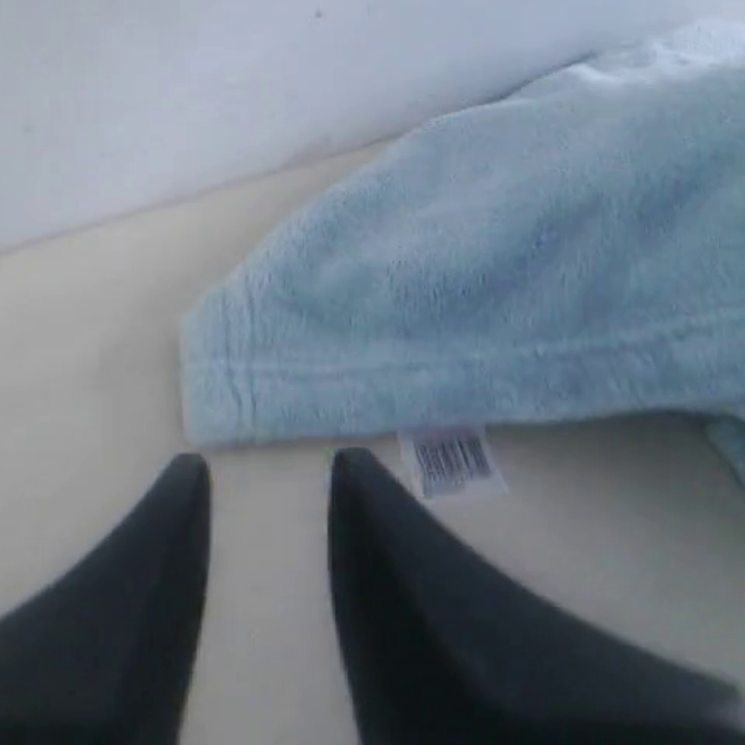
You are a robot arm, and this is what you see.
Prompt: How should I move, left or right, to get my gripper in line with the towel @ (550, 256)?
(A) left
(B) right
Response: B

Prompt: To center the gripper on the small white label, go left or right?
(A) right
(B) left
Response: A

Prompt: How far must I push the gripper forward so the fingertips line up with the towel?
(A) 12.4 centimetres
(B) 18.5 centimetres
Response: A

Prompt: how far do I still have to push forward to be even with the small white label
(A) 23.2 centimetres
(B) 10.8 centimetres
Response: B

